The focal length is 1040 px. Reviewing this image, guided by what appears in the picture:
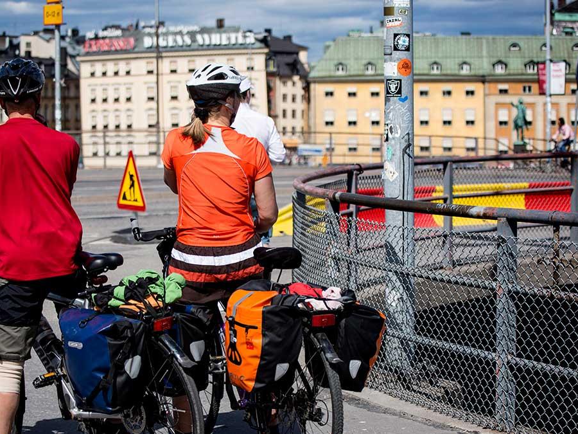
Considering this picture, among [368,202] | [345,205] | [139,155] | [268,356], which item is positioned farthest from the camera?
[139,155]

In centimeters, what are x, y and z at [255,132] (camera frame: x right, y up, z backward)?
(-25, 63, -774)

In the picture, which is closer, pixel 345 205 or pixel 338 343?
pixel 338 343

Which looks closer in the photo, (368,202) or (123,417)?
(123,417)

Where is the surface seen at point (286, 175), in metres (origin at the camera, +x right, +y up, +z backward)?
(-0.09, 1.29, -32.00)

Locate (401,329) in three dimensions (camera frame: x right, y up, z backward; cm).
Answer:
(72, -72, -668)

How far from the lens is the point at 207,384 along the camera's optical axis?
15.7 feet

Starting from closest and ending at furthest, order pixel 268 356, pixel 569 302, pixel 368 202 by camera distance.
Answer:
1. pixel 268 356
2. pixel 569 302
3. pixel 368 202

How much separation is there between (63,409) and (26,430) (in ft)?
3.19

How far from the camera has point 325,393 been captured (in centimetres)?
456

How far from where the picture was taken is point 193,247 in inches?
189

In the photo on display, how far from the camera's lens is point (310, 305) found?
4373 millimetres

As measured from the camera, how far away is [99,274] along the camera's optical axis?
4981 millimetres

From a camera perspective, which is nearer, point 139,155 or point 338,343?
point 338,343

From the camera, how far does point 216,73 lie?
481 centimetres

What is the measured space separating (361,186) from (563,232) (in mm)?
3791

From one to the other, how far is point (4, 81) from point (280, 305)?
1.59 metres

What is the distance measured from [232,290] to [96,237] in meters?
11.2

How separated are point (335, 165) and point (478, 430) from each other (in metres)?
38.5

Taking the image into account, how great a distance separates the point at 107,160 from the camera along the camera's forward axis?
4936cm

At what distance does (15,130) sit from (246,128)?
3.33 meters

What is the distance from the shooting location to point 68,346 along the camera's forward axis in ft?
14.9

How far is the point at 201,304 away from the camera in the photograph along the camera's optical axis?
4.79 m
